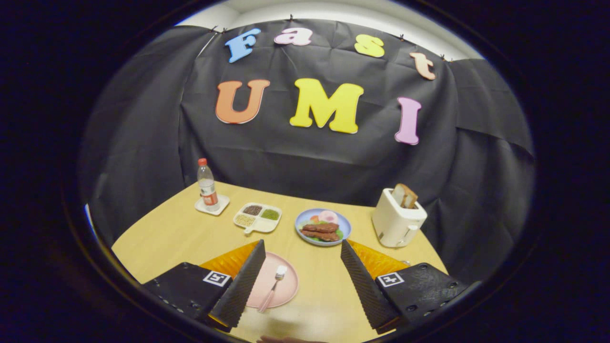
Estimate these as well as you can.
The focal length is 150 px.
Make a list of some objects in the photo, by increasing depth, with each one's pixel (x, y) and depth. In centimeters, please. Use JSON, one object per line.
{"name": "white toaster", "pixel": [395, 226], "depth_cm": 40.5}
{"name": "grilled meat", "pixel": [326, 237], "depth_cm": 43.1}
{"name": "plastic bottle", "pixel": [206, 182], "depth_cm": 43.3}
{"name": "bread slice", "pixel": [405, 197], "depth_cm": 45.6}
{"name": "grilled meat", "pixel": [328, 227], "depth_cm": 46.6}
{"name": "white divided dish", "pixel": [251, 223], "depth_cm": 47.1}
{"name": "blue plate", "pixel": [344, 226], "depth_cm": 52.9}
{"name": "white divided dish", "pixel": [223, 200], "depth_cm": 57.0}
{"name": "yellow letter", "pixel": [343, 102], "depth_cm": 68.5}
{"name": "orange letter", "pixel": [225, 112], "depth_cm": 70.5}

